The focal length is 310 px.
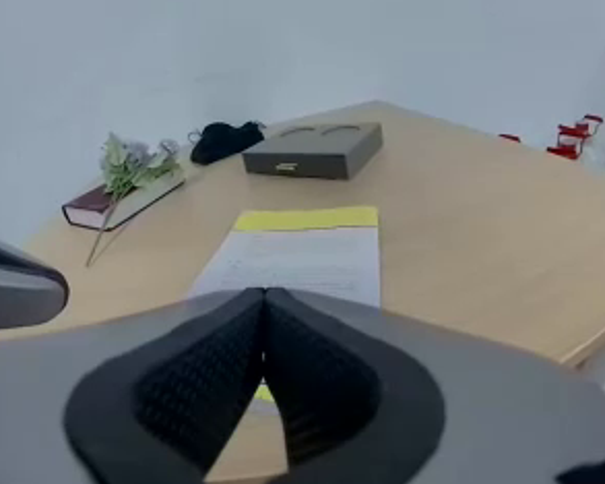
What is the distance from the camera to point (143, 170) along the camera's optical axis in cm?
55.5

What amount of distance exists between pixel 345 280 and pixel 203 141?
2.542 feet

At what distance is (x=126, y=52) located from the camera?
0.802 m

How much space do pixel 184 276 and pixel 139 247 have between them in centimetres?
13.3

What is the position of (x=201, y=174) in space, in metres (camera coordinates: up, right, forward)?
(0.149, -0.236, 0.692)

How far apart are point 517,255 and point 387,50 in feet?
3.186

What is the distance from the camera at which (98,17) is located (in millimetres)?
719

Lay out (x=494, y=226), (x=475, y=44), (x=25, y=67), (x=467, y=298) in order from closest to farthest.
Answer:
1. (x=467, y=298)
2. (x=494, y=226)
3. (x=25, y=67)
4. (x=475, y=44)

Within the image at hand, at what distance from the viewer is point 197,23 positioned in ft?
2.633

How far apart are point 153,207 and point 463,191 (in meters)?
0.539

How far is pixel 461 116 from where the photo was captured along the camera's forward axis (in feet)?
3.804

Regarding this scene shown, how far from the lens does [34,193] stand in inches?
39.05

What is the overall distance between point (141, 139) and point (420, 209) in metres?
0.959

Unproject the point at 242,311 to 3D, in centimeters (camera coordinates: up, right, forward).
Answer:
(-2.4, -2.0, 10.7)

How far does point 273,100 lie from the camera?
3.240 ft

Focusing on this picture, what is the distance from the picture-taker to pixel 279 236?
1.273ft

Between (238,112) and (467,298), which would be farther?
(238,112)

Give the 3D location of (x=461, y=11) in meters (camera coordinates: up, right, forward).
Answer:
(0.843, 0.659, 0.933)

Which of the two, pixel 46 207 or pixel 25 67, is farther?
pixel 46 207

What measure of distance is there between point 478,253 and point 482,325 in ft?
0.305

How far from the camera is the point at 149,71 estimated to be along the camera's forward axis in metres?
0.852

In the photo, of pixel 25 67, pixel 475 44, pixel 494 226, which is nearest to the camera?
pixel 494 226

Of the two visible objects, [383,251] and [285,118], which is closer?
[383,251]
